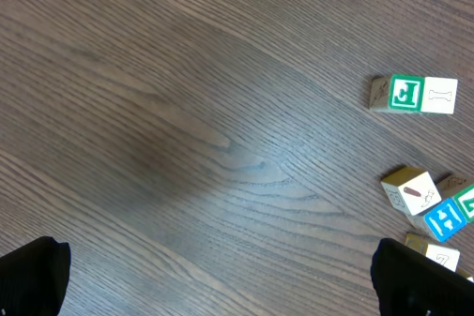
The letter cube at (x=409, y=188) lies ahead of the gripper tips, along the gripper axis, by 6.2 inches.
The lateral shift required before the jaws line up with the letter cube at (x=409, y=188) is 7.0 inches right.
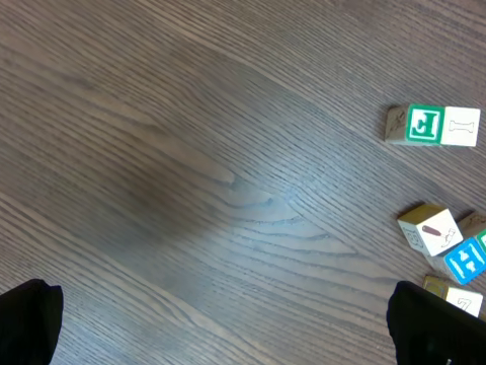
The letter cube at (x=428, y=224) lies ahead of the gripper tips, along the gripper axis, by 6.2 inches.
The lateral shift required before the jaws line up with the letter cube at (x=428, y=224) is 7.0 inches right.
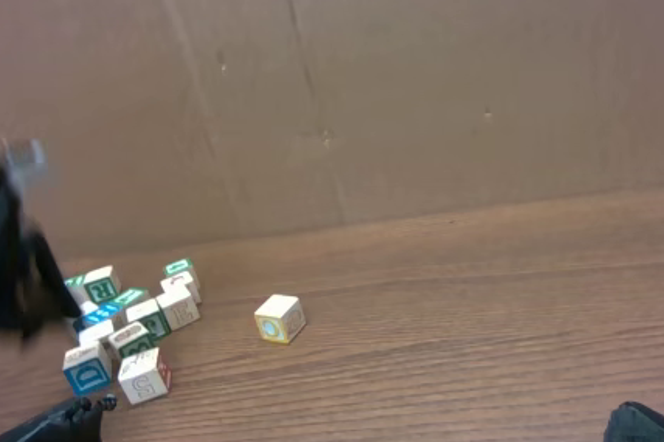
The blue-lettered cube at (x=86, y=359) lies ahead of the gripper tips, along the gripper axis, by 10.9 inches.
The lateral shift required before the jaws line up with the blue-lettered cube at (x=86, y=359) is 9.6 inches left.
